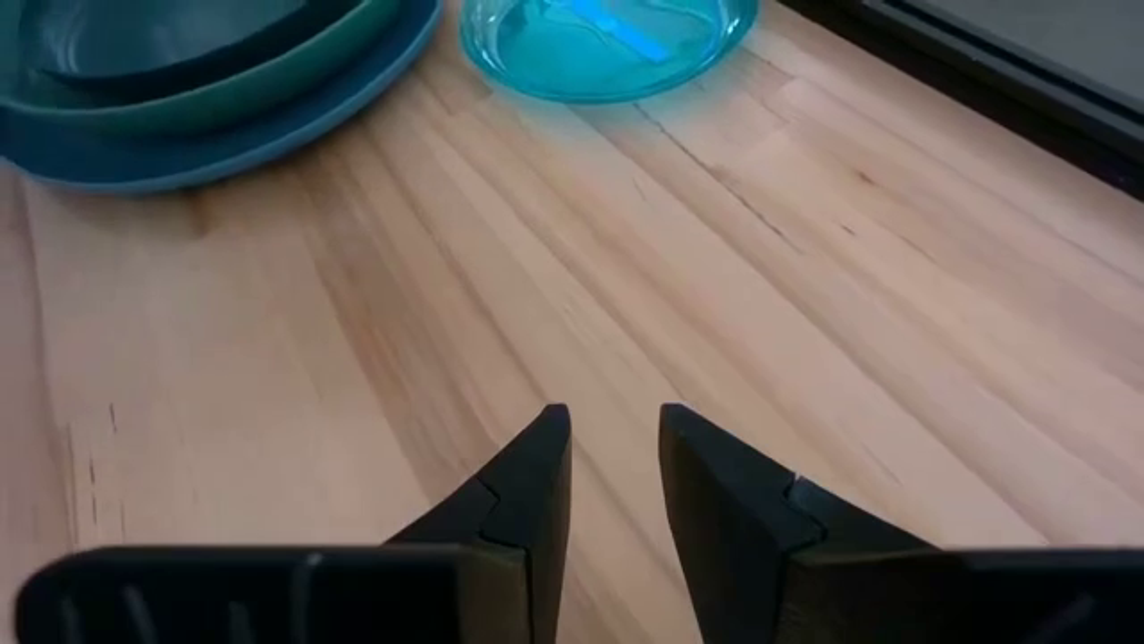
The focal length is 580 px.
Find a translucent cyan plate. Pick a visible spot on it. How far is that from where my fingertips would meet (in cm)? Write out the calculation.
Where the fingertips would meet: at (624, 425), depth: about 10.9 cm
Translucent cyan plate: at (574, 50), depth: about 30.6 cm
Ahead = object depth - fingertip depth = 30.6 - 10.9 = 19.7 cm
Right of the fingertips: about -0.7 cm
Down from the fingertips: about -16.5 cm
Straight-line distance = sqrt(ahead^2 + right^2 + down^2) = sqrt(19.7^2 + (-0.7)^2 + (-16.5)^2) = 25.7 cm
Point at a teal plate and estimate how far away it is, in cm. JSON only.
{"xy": [81, 160], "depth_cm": 28.1}
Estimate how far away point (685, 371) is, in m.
0.204
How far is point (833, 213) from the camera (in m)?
0.232
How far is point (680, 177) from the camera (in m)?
0.252
